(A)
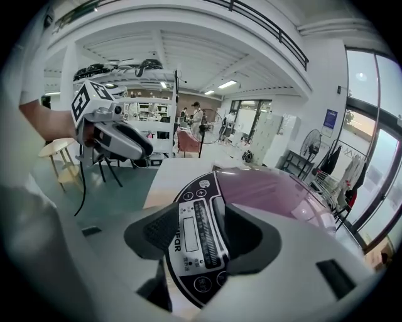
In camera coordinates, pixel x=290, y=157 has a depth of 2.24 meters.
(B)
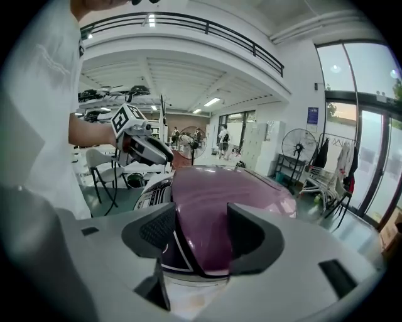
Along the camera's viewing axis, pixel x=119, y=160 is 0.23 meters out.
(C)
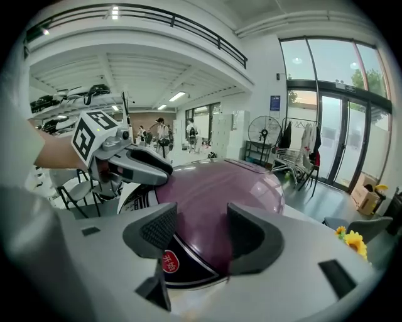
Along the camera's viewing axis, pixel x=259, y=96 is 2.42 meters out.
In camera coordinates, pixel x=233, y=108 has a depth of 3.25 meters.
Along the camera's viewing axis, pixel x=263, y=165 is 2.52 meters out.
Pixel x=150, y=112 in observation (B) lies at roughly 5.00 meters from the camera.
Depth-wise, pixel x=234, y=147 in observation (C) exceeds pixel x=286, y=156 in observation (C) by 0.95 meters.
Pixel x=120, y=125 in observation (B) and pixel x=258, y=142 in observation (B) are 3.44 meters apart.
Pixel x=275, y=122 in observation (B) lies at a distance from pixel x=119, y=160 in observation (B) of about 3.36 meters.
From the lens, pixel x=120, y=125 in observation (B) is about 0.19 meters away.
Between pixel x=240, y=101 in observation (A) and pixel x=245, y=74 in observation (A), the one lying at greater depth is pixel x=240, y=101 in observation (A).
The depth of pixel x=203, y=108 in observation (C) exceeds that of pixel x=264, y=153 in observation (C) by 2.20 meters.
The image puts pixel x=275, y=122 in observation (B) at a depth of 2.31 meters.
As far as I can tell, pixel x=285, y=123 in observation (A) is 2.15 meters from the camera.
